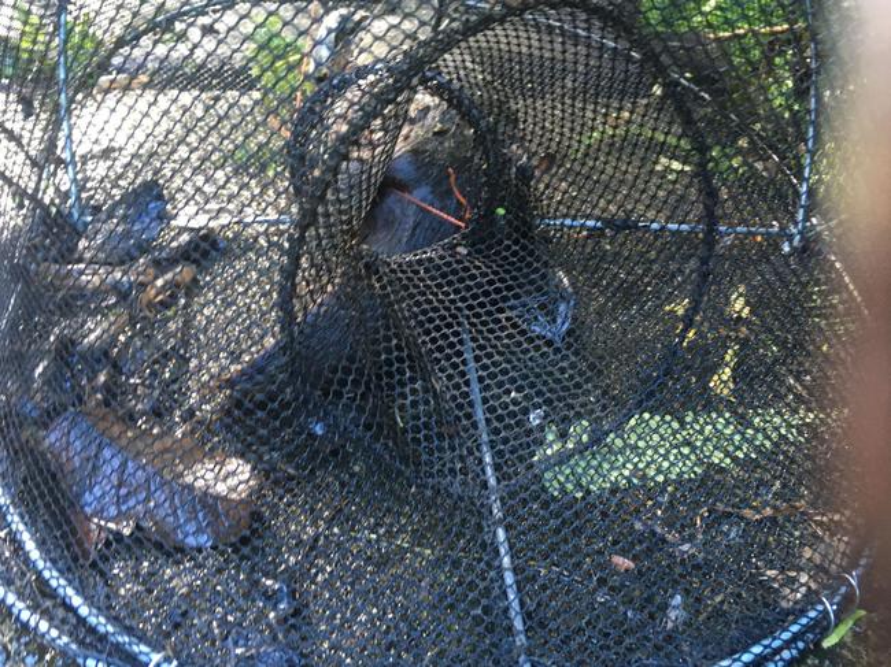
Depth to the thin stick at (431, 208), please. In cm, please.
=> I'd say 81.8 cm.
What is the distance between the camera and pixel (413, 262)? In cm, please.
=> Approximately 79.5 cm.
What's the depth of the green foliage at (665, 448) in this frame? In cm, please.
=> 73.8 cm.
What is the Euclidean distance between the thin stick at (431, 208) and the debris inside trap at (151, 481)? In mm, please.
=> It's about 231 mm.
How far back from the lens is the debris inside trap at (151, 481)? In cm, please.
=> The camera is 70.4 cm from the debris inside trap at (151, 481).
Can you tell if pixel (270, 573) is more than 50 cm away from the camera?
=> Yes
